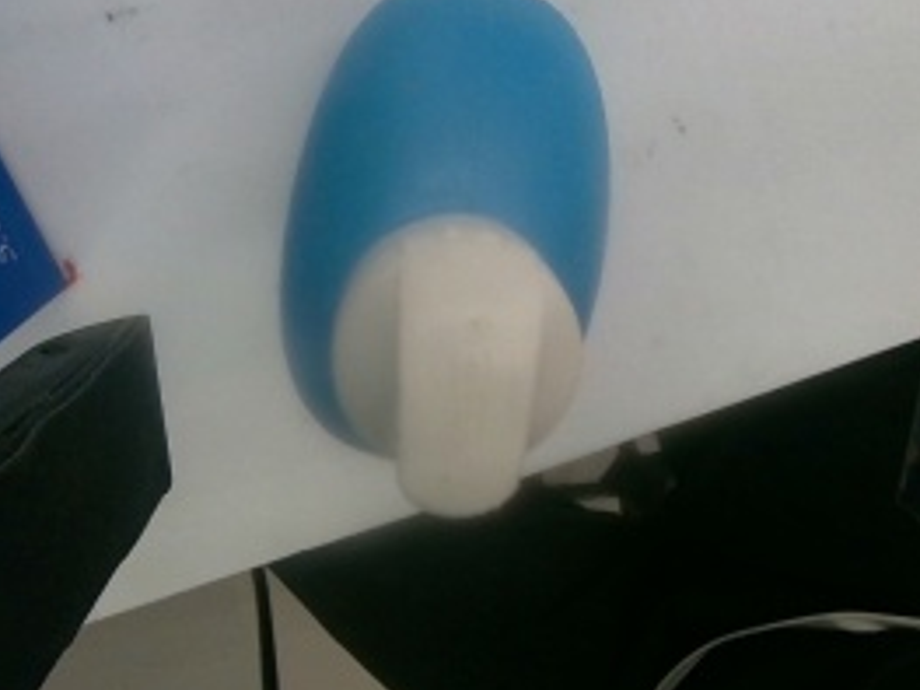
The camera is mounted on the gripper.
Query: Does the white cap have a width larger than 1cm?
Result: yes
